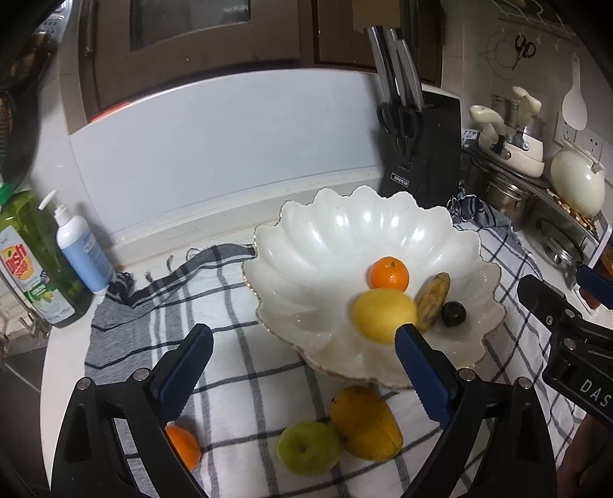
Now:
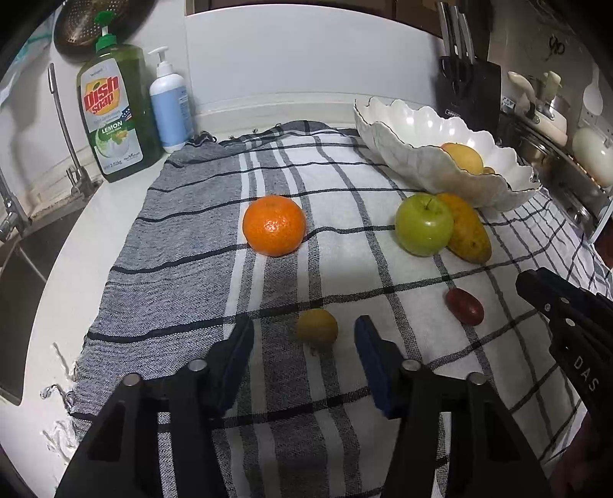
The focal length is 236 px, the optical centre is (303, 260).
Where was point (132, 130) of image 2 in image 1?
[56, 290]
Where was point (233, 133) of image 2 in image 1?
[149, 266]
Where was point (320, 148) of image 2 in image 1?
[228, 294]
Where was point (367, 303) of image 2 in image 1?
out of view
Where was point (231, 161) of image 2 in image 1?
[143, 327]
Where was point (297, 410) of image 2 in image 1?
out of view
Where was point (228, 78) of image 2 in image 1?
[129, 201]
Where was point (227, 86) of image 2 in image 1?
[132, 210]
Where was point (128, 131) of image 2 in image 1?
[53, 292]
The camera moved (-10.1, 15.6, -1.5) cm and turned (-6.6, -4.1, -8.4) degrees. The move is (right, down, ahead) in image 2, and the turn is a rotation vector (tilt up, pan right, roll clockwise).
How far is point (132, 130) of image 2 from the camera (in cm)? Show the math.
In image 1: (56, 290)
Lens distortion: too large to triangulate
Depth ≈ 23.6 cm
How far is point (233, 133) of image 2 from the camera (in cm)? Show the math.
In image 1: (149, 266)
Lens distortion: too large to triangulate
Depth ≈ 35.5 cm
